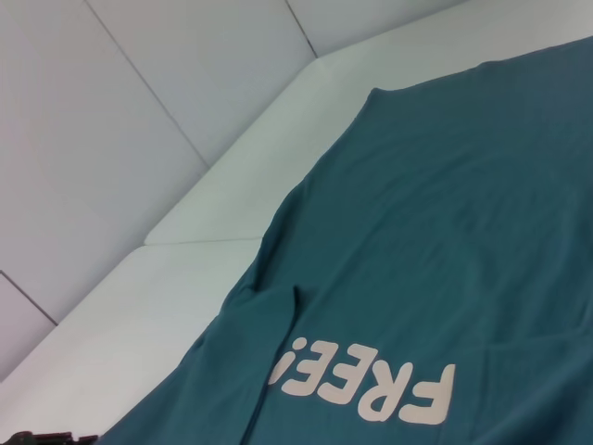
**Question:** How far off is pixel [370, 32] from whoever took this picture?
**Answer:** about 113.6cm

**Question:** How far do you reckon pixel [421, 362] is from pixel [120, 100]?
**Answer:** about 74.9cm

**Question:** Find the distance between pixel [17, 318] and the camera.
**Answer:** about 85.0cm

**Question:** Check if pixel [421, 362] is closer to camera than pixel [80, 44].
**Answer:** yes

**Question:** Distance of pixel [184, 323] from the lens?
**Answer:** about 65.0cm

